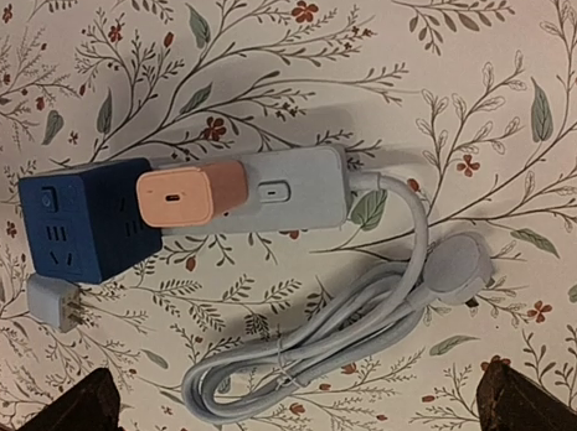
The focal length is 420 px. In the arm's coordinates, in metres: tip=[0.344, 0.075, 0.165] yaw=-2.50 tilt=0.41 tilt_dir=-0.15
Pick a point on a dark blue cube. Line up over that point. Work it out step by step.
Dark blue cube: at (88, 234)
Spot straight below the gripper: (374, 229)
Gap right in the picture ≈ -0.129 m
Gap up in the picture ≈ 0.011 m
Picture right, in the arm's axes = (cos(yaw), sin(yaw)) = (cos(-2.50), sin(-2.50)) = (-0.801, -0.598)
Picture up, in the arm's axes = (-sin(yaw), cos(yaw)) = (0.598, -0.801)
Move = gap right × picture right + gap up × picture up = -0.129 × (-0.801, -0.598) + 0.011 × (0.598, -0.801) = (0.110, 0.068) m
Target = tip + move = (0.344, 0.075) + (0.110, 0.068) = (0.454, 0.143) m
Distance to move = √(0.110² + 0.068²) = 0.129 m
Lined up before moving (within 0.02 m)? 0.129 ≥ 0.02, so no
